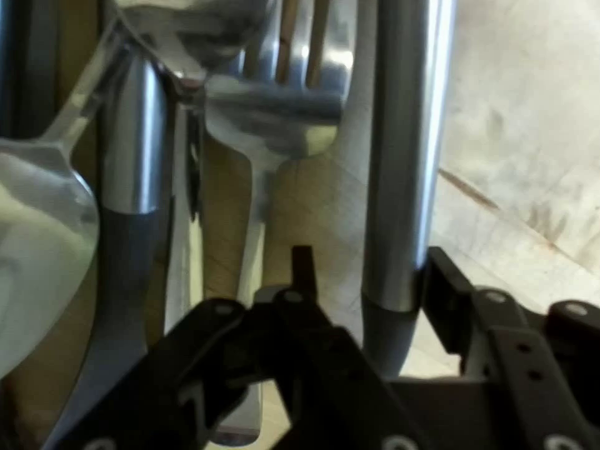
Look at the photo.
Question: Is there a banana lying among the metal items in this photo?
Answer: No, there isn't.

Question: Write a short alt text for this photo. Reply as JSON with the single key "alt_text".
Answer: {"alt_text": "Black gripper fingers reaching over metal cutlery on a pale surface"}

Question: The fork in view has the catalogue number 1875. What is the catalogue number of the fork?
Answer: 1875

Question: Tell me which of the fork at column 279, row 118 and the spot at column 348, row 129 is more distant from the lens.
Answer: the spot at column 348, row 129

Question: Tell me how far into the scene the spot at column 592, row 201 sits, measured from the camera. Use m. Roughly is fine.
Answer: 0.18 m

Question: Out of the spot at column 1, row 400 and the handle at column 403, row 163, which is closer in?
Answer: the handle at column 403, row 163

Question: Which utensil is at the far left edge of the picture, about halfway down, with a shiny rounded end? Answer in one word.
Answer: Spoon

